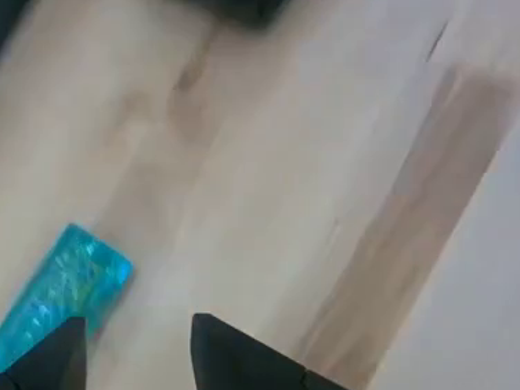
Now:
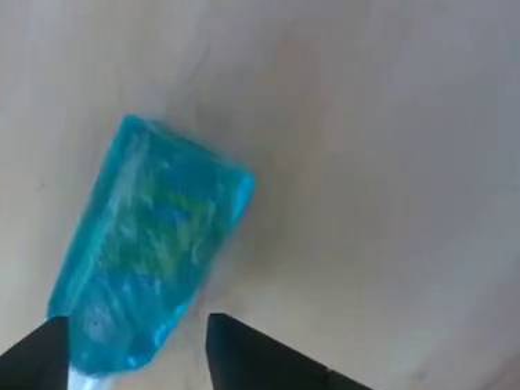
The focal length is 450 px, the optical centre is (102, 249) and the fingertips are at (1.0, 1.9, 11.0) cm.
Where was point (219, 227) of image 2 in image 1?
[110, 291]
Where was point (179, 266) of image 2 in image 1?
[82, 305]
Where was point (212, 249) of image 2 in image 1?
[103, 304]
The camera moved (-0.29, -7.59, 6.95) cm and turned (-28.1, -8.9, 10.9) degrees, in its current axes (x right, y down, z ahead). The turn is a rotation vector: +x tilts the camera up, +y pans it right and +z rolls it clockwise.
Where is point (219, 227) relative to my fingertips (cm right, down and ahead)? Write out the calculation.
Same point in image 1: (110, 291)
Lens distortion: small
With the camera's turn undone = (110, 291) rotated by (28.1, 8.9, -10.9) degrees = (171, 50)
Disparity in y = 50 − 227 = -177 px
Pixels from centre = 50 − 249 = -199 px
Depth = (focal length × move down − pixels from centre × move ahead) ÷ disparity = (450 × (-7.59) − (-199) × 6.95) ÷ (-177) = (-3415.5 − (-1383.05)) ÷ (-177) = -2032.45 ÷ (-177) = 11.5 cm
Right of the camera = (x − centre x) × depth ÷ focal length = (219 − 102) × 11.5 ÷ 450 = 3.0 cm
Down from the camera = (y − centre y) × depth ÷ focal length = (227 − 249) × 11.5 ÷ 450 = -0.6 cm
Offset = (right, down, depth) − fingertips = (3.0, -0.6, 11.5) − (1.0, 1.9, 11.0) = (2.0, -2.5, 0.5) cm
Between the fingers? no
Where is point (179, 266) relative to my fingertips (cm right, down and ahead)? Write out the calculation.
Same point in image 1: (82, 305)
Lens distortion: small
With the camera's turn undone = (82, 305) rotated by (28.1, 8.9, -10.9) degrees = (143, 73)
Disparity in y = 73 − 266 = -193 px
Pixels from centre = 73 − 249 = -176 px
Depth = (focal length × move down − pixels from centre × move ahead) ÷ disparity = (450 × (-7.59) − (-176) × 6.95) ÷ (-193) = (-3415.5 − (-1223.2)) ÷ (-193) = -2192.3 ÷ (-193) = 11.4 cm
Right of the camera = (x − centre x) × depth ÷ focal length = (179 − 102) × 11.4 ÷ 450 = 2.0 cm
Down from the camera = (y − centre y) × depth ÷ focal length = (266 − 249) × 11.4 ÷ 450 = 0.4 cm
Offset = (right, down, depth) − fingertips = (2.0, 0.4, 11.4) − (1.0, 1.9, 11.0) = (1.0, -1.5, 0.4) cm
Between the fingers? maybe
